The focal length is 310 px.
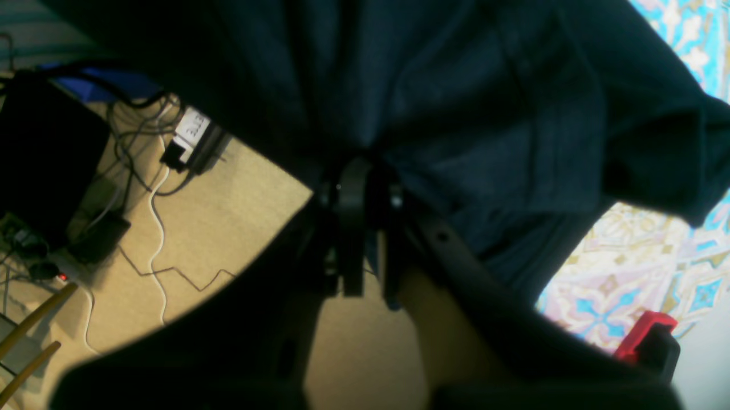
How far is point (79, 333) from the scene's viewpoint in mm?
1072

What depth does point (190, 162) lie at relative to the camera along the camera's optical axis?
0.82 meters

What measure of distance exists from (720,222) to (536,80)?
18.5cm

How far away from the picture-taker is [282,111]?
0.493 ft

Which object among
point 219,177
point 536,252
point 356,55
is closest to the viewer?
point 356,55

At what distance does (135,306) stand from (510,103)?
1283 millimetres

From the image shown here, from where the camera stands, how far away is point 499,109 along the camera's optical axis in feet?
0.51

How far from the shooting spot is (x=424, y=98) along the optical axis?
151 millimetres

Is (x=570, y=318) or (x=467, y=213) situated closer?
(x=467, y=213)

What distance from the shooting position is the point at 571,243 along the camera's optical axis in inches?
7.75

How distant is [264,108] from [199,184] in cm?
84.4

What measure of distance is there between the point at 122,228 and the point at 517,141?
1113 millimetres

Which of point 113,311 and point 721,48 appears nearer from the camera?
point 721,48

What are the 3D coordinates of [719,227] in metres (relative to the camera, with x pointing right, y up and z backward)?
(0.246, -0.015, -0.213)

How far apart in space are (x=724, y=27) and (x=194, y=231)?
1063mm

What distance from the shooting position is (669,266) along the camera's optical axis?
0.733 feet

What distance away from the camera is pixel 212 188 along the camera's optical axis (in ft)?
2.92

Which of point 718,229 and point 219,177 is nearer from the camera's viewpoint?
point 718,229

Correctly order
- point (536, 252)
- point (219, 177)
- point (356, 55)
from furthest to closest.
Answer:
1. point (219, 177)
2. point (536, 252)
3. point (356, 55)

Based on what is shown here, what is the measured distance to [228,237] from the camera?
0.95 metres

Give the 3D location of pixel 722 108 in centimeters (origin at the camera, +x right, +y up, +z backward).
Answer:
(18.5, 5.0, -15.8)

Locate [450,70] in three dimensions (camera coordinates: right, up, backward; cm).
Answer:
(4.1, 6.4, -14.9)

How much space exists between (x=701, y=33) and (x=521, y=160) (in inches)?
4.77
